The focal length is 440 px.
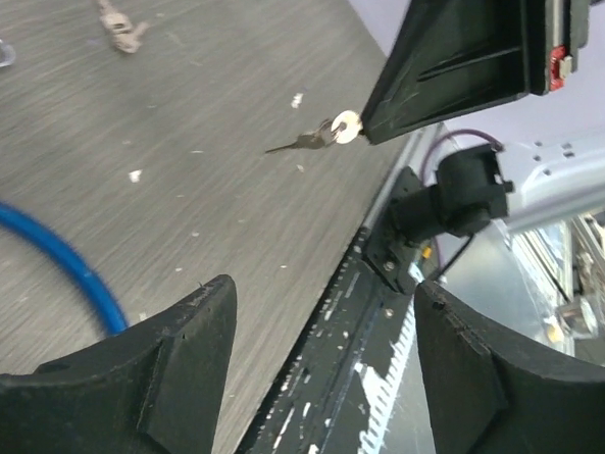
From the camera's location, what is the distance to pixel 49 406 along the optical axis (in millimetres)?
51

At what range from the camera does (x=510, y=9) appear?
18.9 cm

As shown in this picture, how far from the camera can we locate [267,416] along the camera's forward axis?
1.138ft

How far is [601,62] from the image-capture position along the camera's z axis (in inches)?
24.12

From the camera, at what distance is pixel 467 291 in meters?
0.638

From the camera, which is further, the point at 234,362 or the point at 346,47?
the point at 346,47

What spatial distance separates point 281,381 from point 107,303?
157mm

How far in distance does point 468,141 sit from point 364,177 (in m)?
0.333

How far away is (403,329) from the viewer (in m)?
0.498

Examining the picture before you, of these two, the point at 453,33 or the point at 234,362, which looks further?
the point at 234,362

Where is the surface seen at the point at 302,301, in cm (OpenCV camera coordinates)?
(0.1, 7.0, 41.2)

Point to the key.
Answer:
(308, 139)

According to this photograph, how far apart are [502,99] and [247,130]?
0.279 meters

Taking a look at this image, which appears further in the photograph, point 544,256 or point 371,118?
point 544,256

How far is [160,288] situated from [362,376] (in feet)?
0.714

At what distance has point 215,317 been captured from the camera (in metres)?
0.118

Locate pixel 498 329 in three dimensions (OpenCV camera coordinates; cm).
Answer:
(4.2, 2.2, 9.1)

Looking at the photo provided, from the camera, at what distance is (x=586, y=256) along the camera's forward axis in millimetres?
1241
